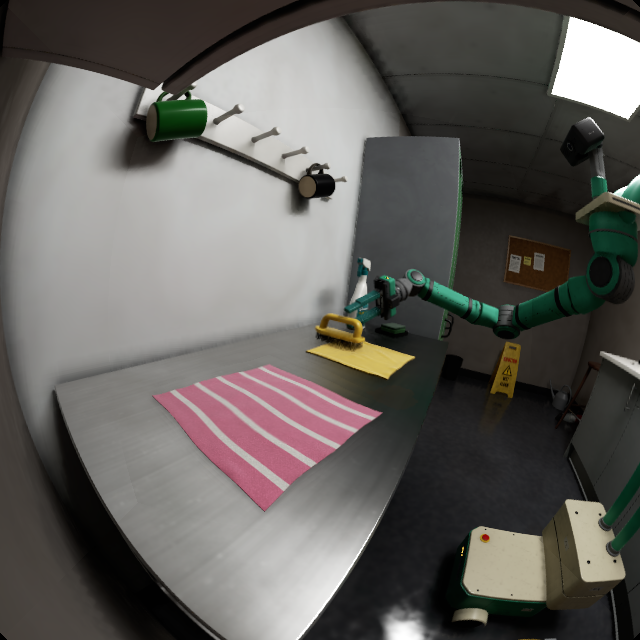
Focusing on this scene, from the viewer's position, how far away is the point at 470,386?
283.5 cm

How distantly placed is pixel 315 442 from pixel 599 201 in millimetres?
778

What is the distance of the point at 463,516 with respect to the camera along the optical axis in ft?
3.35

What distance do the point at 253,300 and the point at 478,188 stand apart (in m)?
3.18

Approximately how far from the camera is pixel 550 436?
168.3cm

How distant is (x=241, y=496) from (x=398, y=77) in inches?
75.92

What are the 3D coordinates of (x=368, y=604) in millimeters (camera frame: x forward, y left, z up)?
(588, -180, -1057)

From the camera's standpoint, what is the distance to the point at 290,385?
48.9cm

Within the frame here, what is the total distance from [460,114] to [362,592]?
269.3 centimetres

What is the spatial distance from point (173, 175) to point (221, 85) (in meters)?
0.27

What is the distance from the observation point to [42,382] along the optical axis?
0.28m

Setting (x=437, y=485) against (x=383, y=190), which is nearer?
(x=383, y=190)

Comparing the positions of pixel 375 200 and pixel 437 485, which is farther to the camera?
pixel 437 485

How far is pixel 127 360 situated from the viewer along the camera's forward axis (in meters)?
0.44

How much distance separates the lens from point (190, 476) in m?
0.23

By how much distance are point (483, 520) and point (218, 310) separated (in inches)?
62.89

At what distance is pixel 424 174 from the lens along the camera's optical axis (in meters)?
1.00

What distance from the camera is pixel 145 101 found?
303 mm

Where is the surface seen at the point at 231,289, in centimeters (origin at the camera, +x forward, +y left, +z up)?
(65.7, 22.4, 7.7)

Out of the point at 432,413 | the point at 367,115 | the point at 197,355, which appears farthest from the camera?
the point at 432,413

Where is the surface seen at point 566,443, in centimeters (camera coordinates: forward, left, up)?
(153.3, -223.9, -112.2)

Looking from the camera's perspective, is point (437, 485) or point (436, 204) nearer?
point (436, 204)

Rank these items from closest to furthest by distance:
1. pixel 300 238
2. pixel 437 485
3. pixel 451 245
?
pixel 300 238 < pixel 451 245 < pixel 437 485
